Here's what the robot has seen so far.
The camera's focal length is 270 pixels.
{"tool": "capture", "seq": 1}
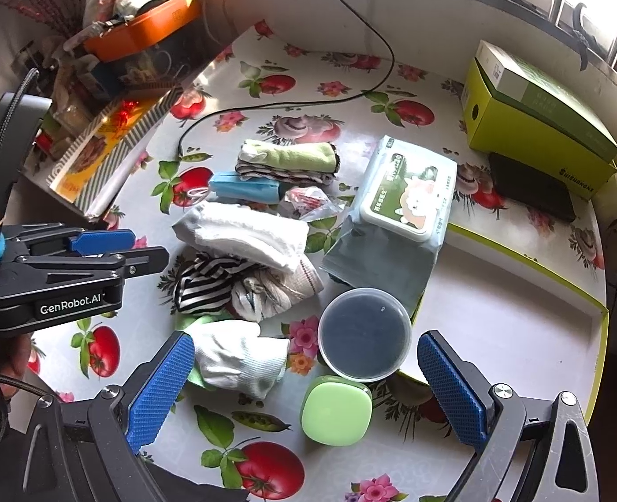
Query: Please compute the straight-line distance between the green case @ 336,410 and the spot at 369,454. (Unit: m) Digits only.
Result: 0.090
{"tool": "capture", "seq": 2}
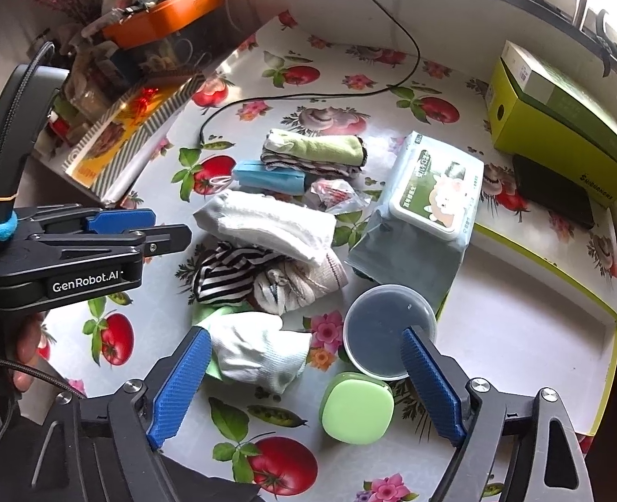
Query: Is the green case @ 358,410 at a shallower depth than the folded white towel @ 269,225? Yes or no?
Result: Yes
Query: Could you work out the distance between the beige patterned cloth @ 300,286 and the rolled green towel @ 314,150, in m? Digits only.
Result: 0.142
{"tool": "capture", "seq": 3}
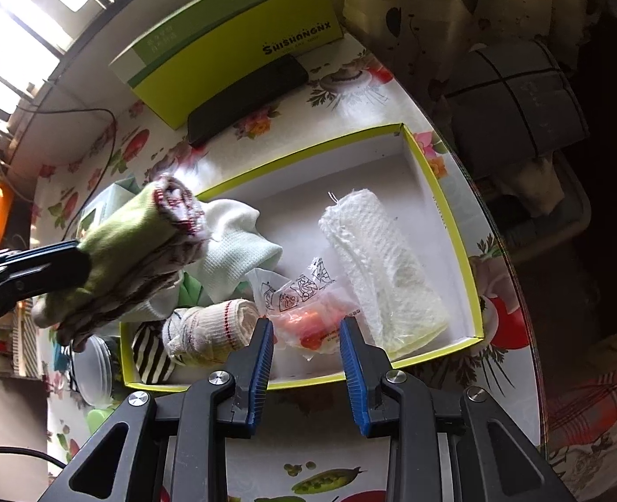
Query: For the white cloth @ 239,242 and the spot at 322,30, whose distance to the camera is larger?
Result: spot at 322,30
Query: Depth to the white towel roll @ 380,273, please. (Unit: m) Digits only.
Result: 0.153
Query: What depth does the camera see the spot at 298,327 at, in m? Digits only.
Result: 0.152
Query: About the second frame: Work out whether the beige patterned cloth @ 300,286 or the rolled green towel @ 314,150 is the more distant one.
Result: rolled green towel
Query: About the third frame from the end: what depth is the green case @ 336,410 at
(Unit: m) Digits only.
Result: 0.167
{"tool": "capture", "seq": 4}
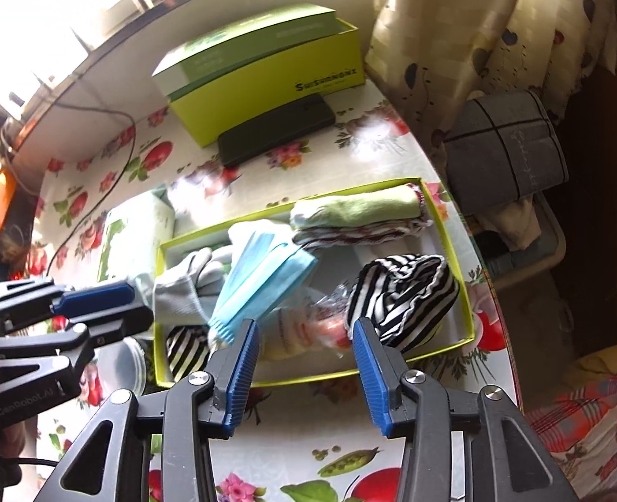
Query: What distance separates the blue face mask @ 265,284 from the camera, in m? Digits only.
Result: 0.182
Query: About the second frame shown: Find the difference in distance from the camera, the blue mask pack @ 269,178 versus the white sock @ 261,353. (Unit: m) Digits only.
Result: 0.090
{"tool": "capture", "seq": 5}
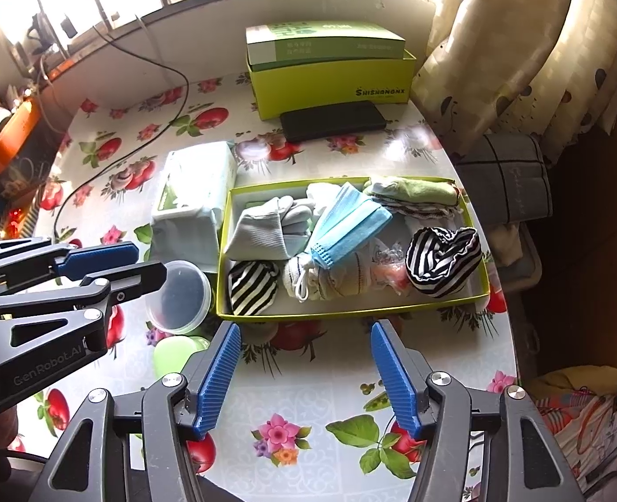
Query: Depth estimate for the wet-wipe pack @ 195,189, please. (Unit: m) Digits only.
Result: 0.274
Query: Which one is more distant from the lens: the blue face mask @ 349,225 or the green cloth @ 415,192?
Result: green cloth
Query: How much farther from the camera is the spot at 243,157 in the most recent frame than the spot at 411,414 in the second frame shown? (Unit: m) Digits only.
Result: 0.178
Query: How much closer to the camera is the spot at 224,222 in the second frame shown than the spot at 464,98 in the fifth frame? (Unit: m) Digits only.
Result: 0.154
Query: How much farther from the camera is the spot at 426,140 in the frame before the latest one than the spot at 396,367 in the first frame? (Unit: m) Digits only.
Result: 0.228
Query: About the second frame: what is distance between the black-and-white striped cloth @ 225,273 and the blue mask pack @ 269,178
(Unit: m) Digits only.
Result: 0.117
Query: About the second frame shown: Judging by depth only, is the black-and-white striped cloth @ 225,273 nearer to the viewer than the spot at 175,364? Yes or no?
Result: No
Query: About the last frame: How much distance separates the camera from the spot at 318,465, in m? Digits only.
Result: 0.207
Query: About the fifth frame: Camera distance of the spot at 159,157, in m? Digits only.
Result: 0.402
